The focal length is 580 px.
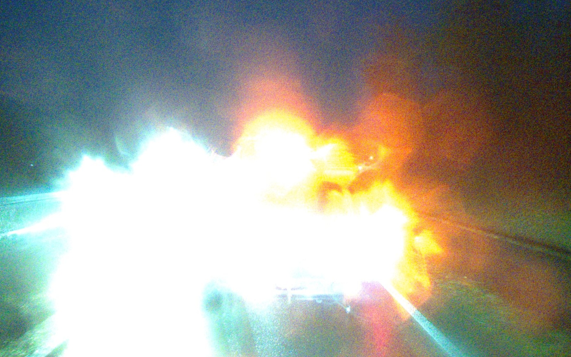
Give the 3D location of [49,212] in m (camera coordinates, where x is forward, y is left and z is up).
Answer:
(17.27, 7.02, -0.95)

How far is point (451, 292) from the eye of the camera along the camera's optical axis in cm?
696

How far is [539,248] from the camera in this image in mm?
11365

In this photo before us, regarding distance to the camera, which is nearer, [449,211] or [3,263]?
[3,263]

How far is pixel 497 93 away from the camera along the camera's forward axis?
23234 millimetres

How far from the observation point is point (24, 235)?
12.8m

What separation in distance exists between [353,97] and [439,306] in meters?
2.98

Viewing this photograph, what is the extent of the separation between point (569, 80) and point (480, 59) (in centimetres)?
759

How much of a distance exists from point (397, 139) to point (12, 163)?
24.9 metres

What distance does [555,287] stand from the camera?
7234 millimetres

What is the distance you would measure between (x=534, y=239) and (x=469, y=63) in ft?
38.2

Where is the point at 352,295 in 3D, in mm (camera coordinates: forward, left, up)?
(5235, -598, -1001)

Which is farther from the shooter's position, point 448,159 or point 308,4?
point 448,159

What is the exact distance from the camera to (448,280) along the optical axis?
750 centimetres

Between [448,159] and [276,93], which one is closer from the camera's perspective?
[276,93]

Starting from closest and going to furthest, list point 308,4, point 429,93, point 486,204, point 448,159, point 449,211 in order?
point 308,4
point 486,204
point 449,211
point 448,159
point 429,93

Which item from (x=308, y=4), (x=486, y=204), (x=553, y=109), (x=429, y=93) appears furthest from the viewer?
(x=429, y=93)

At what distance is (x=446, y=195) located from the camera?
25.8 m

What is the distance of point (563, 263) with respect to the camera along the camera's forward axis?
31.2 ft

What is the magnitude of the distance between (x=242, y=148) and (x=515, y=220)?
520 inches

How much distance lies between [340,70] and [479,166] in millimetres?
20961

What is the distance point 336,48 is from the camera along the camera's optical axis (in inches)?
205

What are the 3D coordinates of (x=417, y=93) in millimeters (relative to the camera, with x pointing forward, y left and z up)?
(34717, -7929, 4838)
